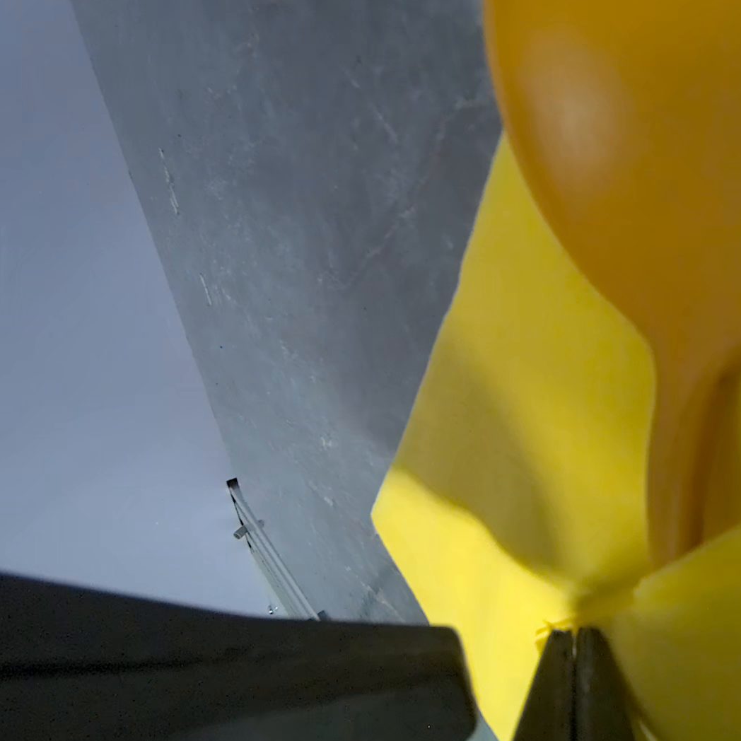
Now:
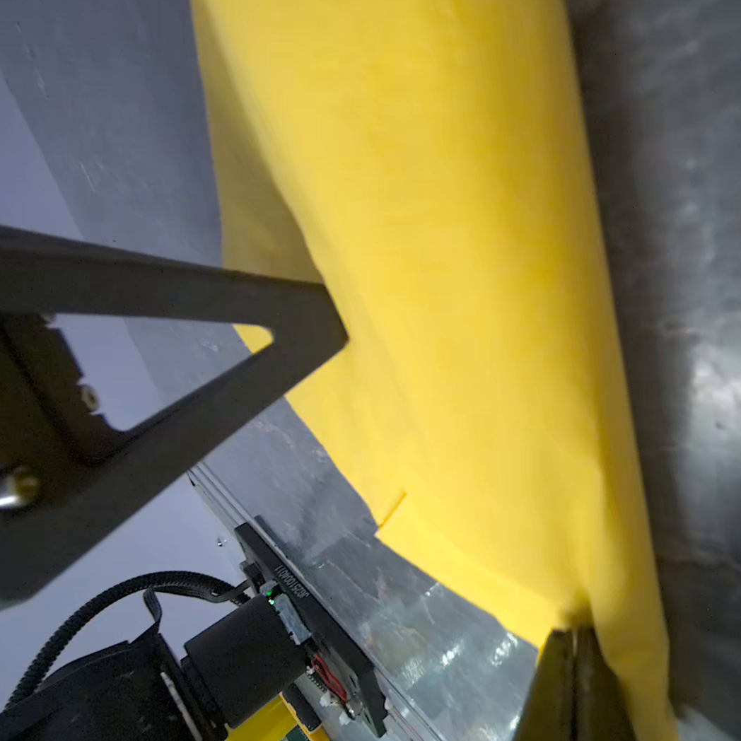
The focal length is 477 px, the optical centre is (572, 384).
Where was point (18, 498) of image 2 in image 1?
out of view
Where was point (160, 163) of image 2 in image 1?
[314, 351]
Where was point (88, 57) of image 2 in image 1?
[246, 228]
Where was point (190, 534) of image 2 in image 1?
[241, 596]
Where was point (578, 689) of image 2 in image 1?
on the gripper
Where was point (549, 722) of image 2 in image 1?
on the gripper
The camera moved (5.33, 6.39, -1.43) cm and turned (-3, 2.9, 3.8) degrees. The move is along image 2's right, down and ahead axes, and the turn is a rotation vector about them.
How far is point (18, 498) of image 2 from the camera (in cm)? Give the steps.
In image 1: out of view, so can't triangulate
Estimated depth: about 8.8 cm
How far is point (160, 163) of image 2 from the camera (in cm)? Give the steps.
In image 1: (314, 351)
Lens distortion: small, but non-square pixels can throw off triangulation
Estimated depth: about 17.8 cm
